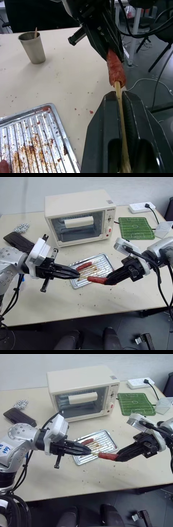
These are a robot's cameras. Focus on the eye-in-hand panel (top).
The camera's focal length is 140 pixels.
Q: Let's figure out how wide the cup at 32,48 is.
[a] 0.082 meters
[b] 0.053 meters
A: [b] 0.053 meters
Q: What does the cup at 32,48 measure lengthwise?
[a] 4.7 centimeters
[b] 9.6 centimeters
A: [b] 9.6 centimeters
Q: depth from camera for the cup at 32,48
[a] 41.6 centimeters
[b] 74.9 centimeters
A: [a] 41.6 centimeters
